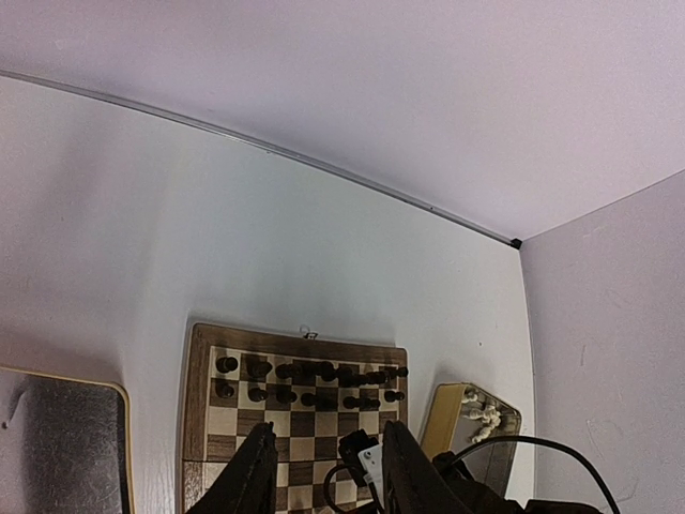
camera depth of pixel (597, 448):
20.9 in
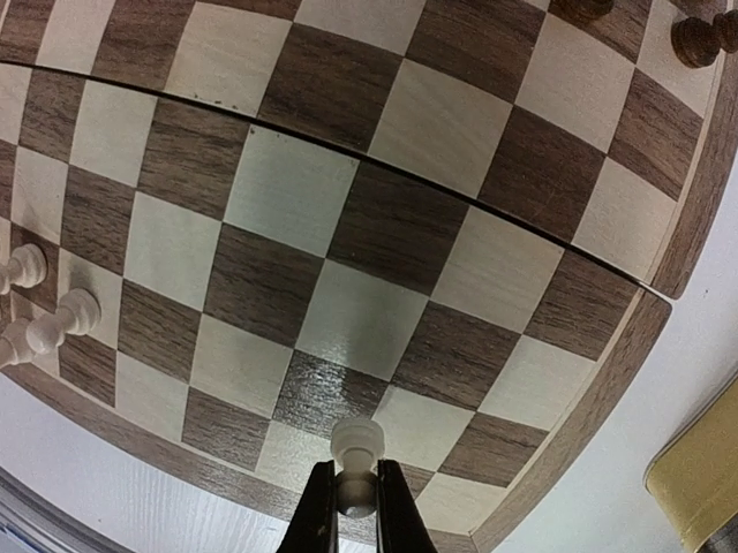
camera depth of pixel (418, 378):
4.6 in
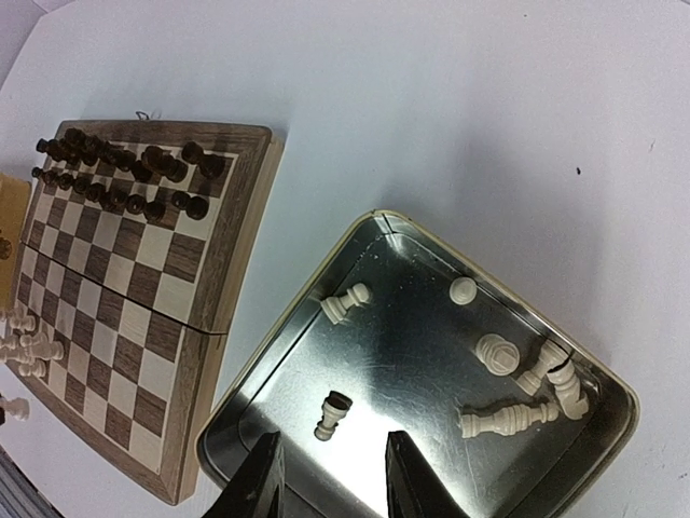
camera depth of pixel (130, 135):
11.0 in
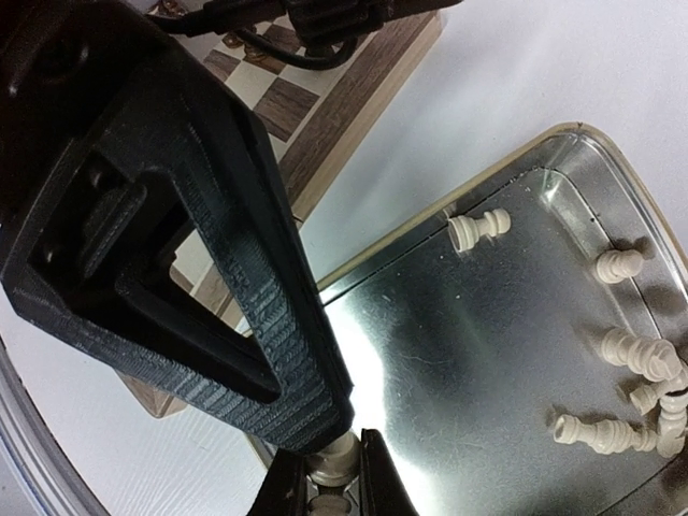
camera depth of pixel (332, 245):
7.5 in
